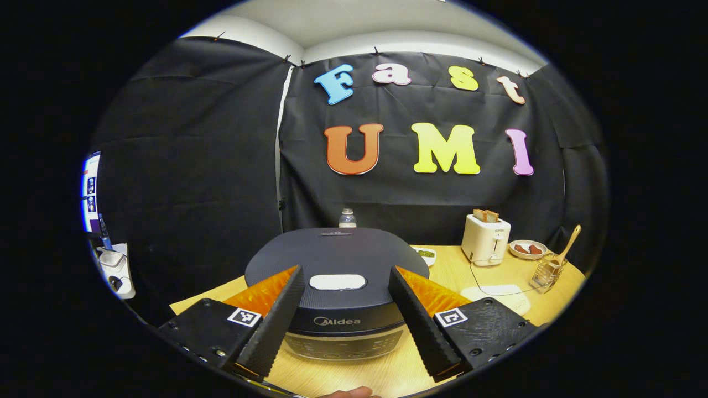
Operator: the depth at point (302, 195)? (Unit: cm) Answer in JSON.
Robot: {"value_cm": 90.5}
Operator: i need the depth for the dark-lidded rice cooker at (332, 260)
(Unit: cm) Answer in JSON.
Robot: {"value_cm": 19.0}
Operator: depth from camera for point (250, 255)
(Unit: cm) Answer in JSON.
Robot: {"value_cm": 78.5}
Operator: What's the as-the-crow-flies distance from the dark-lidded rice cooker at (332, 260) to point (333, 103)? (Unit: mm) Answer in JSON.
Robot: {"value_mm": 931}
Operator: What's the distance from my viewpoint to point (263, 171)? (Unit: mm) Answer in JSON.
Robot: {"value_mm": 845}
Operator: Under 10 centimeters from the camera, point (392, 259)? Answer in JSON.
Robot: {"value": false}
